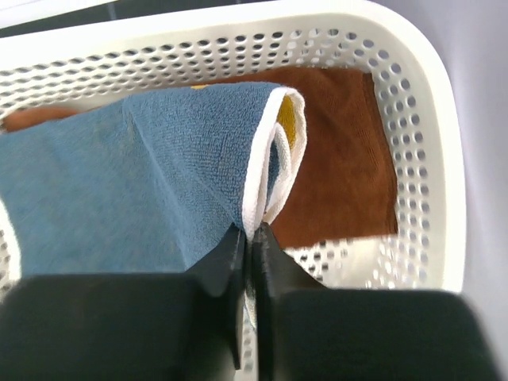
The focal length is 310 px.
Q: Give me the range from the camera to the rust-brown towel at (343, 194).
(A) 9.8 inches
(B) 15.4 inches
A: A
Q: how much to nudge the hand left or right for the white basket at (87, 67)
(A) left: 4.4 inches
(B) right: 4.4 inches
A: A
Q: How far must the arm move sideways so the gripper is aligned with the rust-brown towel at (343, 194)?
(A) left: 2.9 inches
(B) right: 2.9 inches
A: B
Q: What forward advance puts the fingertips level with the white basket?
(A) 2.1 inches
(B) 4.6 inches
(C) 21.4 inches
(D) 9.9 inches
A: B
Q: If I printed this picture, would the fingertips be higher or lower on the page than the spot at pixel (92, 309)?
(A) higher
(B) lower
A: A
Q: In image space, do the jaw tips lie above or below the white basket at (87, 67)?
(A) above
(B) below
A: B
